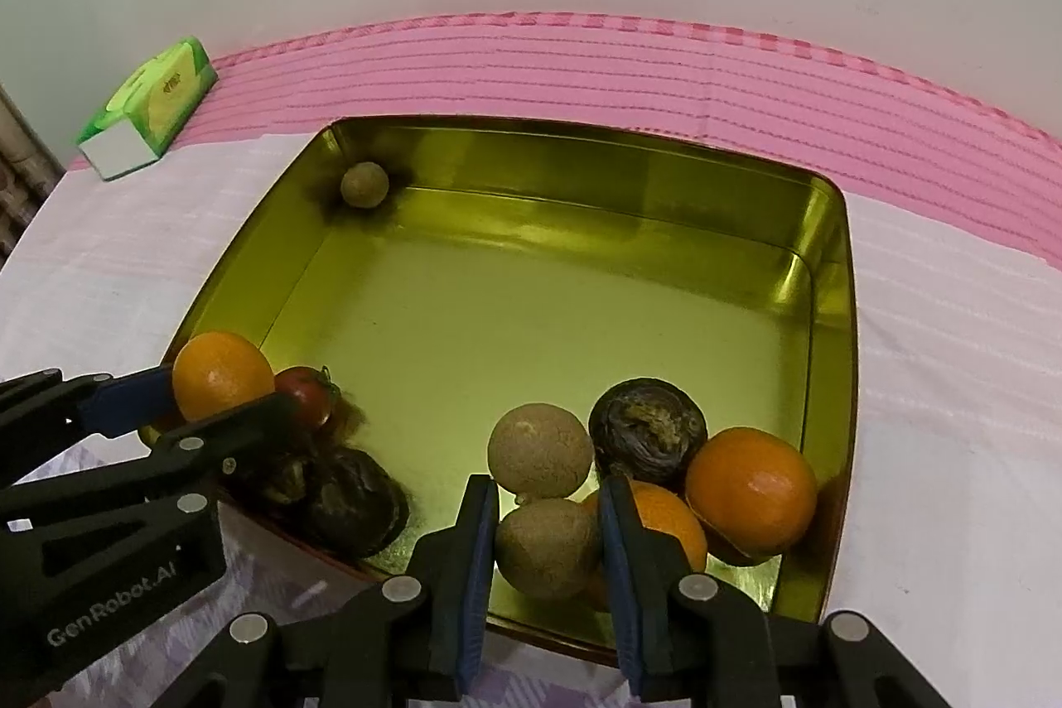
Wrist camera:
The red fruit at [311, 387] is fixed. To meet it, should the small tan-brown round fruit at [541, 451] go farther from the camera or closer to the camera? Reply with one of those two words.
Answer:
Farther.
Pretend the robot grabs the small tan-brown round fruit at [541, 451] and brings it to the red fruit at [311, 387]. Does the gripper carry it left or right in the frame?
Answer:
Left.
When the dark wrinkled fruit at [352, 511] is moved to the small tan-brown round fruit at [541, 451], does it go right or left in the photo?
Answer:
Right.
Is the small tan-brown round fruit at [541, 451] too wide to fit between gripper fingers that open to 10 millimeters?
Answer:
Yes.
Picture-wise, does getting the dark wrinkled fruit at [352, 511] to the red fruit at [311, 387] require moving it down or up?
Answer:
Up.
